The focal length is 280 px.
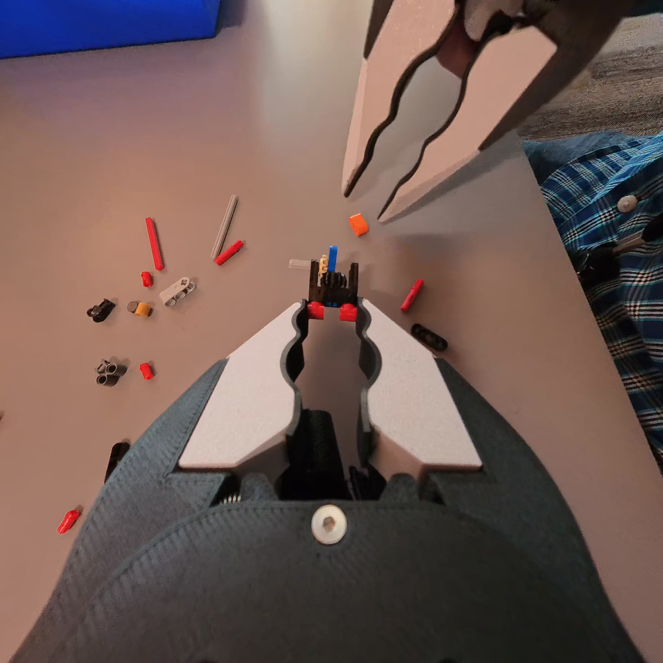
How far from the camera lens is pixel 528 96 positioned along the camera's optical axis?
0.123 m

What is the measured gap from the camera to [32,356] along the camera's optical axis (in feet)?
0.612

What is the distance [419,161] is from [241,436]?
6.32 inches

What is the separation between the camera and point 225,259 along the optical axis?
19.6cm

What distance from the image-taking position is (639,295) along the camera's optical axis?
0.484 feet

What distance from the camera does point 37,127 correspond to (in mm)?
259

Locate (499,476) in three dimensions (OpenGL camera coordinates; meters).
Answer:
(0.036, -0.031, -0.060)

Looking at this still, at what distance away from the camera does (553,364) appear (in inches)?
6.29

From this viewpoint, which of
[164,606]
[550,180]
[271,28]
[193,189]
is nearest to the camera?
[164,606]

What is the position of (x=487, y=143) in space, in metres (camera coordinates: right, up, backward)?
(0.077, 0.093, -0.137)

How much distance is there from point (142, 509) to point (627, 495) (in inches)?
8.15

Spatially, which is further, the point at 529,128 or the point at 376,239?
the point at 529,128

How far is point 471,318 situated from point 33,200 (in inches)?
13.90

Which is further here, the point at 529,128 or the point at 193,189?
the point at 529,128

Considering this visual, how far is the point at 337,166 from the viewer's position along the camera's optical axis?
21.7cm

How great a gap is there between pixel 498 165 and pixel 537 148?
200 mm

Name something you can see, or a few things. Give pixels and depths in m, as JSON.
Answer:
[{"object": "orange brick", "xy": [358, 224], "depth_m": 0.191}, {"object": "plaid sleeve", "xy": [635, 282], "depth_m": 0.151}, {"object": "light grey beam", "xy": [178, 291], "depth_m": 0.184}, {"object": "small black lego assembly", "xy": [333, 287], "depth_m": 0.136}, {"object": "blue box", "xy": [107, 25], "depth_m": 0.269}, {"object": "grey axle", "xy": [224, 226], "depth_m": 0.202}]

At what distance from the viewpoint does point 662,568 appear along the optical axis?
0.128 metres
